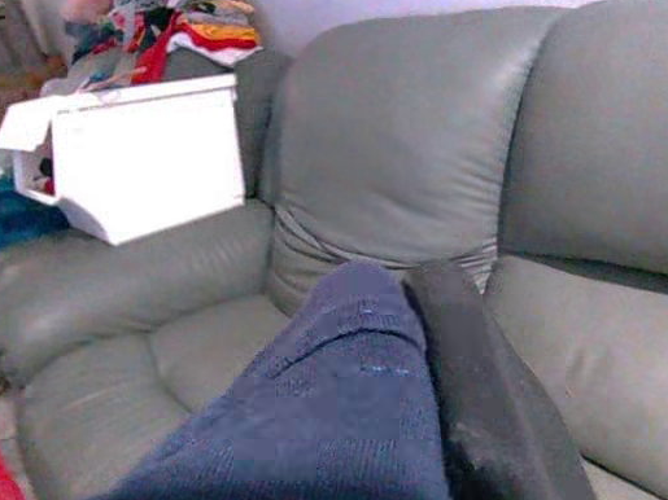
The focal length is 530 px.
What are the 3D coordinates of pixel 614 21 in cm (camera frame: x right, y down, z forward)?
(33.8, -27.6, 61.0)

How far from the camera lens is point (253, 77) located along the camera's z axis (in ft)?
3.76

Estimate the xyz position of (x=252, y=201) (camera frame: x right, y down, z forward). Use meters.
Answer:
(-0.171, -0.103, 1.114)

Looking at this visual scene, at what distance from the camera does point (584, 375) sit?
60.4 centimetres

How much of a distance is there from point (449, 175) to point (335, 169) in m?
0.20

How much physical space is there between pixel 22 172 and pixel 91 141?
0.953 ft

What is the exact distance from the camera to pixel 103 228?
965 mm

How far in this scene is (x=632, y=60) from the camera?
58.0 cm

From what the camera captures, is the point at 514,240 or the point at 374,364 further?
the point at 514,240

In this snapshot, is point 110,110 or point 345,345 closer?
point 345,345

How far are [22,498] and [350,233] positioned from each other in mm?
560

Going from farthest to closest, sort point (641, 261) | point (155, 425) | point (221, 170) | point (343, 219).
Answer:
point (221, 170), point (343, 219), point (155, 425), point (641, 261)

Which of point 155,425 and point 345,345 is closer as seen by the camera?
point 345,345

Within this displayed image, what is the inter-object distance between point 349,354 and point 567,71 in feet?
2.23

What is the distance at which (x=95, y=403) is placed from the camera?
768 mm

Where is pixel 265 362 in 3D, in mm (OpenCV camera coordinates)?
(-10, 16, 77)

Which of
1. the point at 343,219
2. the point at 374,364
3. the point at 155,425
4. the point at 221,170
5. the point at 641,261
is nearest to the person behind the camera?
the point at 374,364

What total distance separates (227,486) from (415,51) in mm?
790

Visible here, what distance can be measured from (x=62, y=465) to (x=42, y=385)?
0.19 meters

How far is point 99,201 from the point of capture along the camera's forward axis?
0.94 m

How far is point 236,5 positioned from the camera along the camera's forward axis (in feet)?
4.19

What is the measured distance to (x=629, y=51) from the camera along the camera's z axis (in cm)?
58.3

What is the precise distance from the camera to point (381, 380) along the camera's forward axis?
2.59 inches
